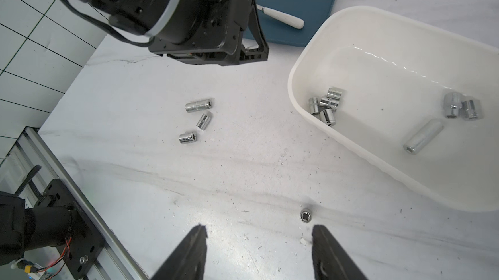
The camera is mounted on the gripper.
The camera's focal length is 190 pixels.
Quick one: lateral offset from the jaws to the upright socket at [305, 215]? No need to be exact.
6cm to the right
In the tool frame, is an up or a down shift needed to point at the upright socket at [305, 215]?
down
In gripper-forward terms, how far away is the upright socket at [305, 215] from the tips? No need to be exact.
11cm
